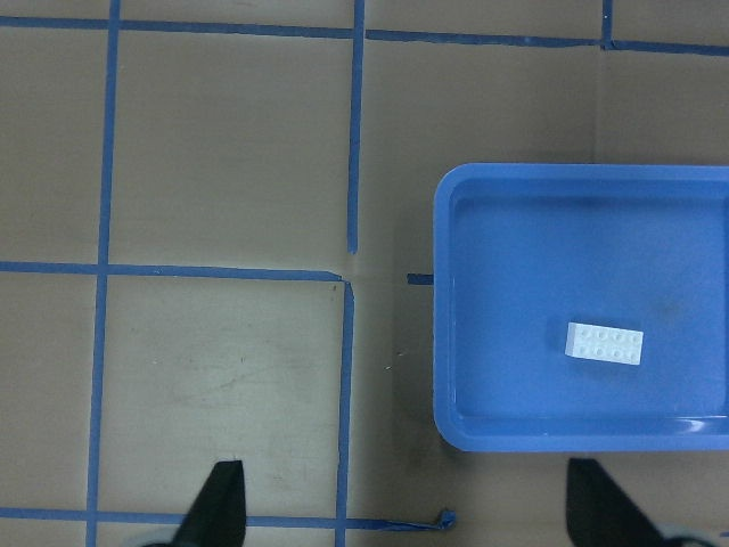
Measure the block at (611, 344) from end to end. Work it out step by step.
Actual size ≈ 6.9 cm
Edge pixels: (567, 339), (641, 348)
Size in pixels = sqrt((641 - 567)^2 + (348 - 339)^2) = 75 px
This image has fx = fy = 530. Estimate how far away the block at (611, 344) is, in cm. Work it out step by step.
Depth = focal length * actual size / size in pixels = 530 * 6.9 / 75 = 48.8 cm
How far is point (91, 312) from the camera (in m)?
0.52
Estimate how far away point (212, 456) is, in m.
0.52
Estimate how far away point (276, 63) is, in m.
0.53
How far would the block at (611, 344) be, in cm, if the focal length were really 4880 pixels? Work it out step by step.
Depth = focal length * actual size / size in pixels = 4880 * 6.9 / 75 = 449.0 cm
